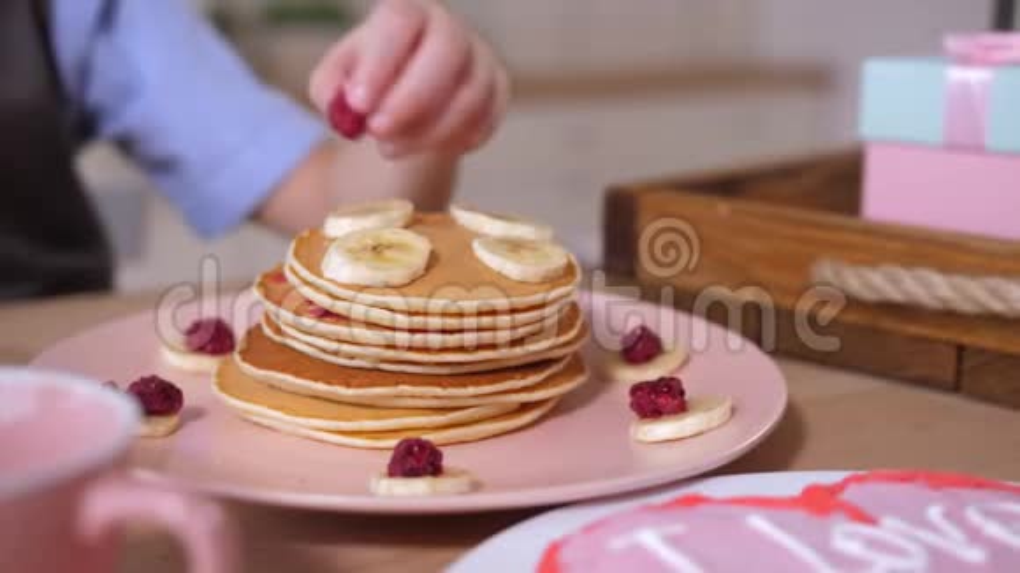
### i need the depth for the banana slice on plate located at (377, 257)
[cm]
63.7

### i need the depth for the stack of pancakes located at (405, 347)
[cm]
62.3

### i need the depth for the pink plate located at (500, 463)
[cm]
60.3

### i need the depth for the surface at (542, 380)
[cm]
64.6

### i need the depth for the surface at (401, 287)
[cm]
62.7

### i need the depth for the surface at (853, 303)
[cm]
76.6

